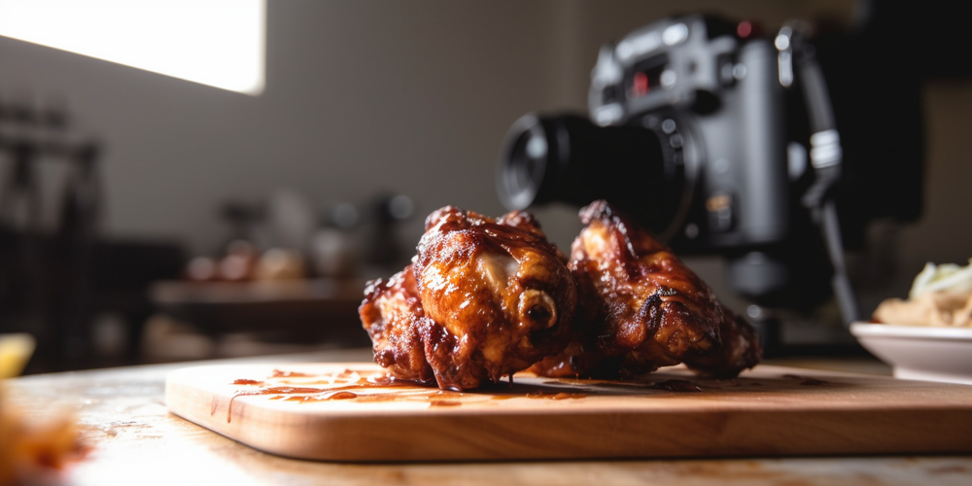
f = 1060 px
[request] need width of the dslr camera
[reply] 5.2 inches, roughly.
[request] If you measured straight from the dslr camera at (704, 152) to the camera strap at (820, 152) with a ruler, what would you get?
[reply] Around 3.0 inches.
